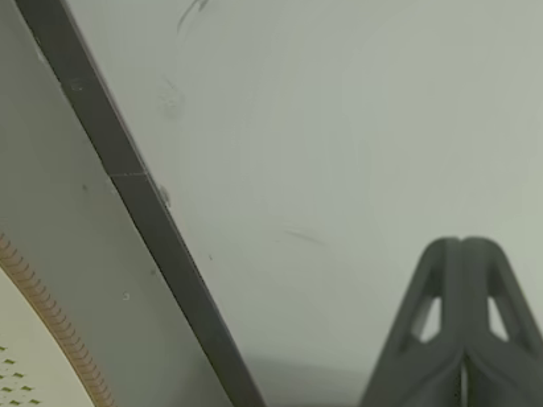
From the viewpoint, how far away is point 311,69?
0.601m

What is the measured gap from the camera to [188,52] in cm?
63.7

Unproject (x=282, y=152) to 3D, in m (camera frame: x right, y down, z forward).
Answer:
(0.012, -0.049, 0.667)

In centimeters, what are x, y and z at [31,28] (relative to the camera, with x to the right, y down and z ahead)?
(-21.4, -16.2, 67.5)

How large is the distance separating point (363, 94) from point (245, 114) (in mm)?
122

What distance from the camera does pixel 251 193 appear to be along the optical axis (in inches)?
28.02

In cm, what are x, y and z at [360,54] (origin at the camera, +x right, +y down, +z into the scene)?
(7.6, -13.1, 57.5)

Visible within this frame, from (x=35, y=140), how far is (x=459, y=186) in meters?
0.393

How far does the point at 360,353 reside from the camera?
79.7 centimetres

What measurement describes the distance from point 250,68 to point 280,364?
0.402 metres

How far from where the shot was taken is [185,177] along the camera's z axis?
72.9cm

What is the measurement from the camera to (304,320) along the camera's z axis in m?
0.797

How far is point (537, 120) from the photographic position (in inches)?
21.52

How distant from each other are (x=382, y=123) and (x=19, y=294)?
0.316m

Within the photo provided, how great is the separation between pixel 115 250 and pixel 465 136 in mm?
392

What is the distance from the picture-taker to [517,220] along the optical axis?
61.4cm

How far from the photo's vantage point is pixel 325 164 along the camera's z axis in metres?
0.656

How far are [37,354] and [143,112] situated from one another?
279 mm
